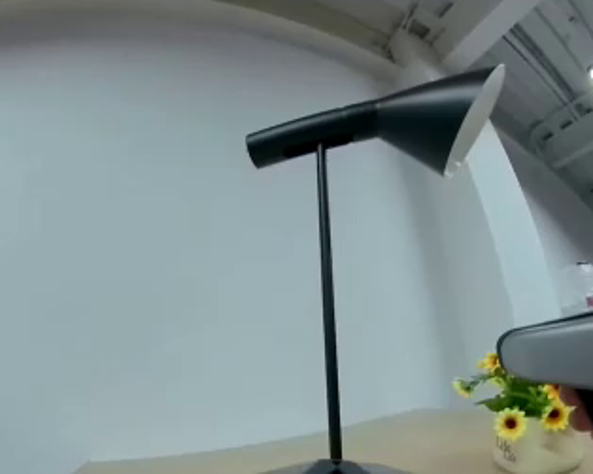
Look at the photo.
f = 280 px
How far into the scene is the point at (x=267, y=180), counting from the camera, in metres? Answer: 1.026 metres
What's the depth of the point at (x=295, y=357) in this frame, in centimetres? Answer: 74.3 centimetres
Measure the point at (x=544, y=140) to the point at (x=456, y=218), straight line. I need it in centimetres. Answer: 332.3 centimetres
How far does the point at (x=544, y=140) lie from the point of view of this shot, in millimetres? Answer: 3026 millimetres
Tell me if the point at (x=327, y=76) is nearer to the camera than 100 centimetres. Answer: no
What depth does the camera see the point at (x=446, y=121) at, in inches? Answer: 10.3 inches
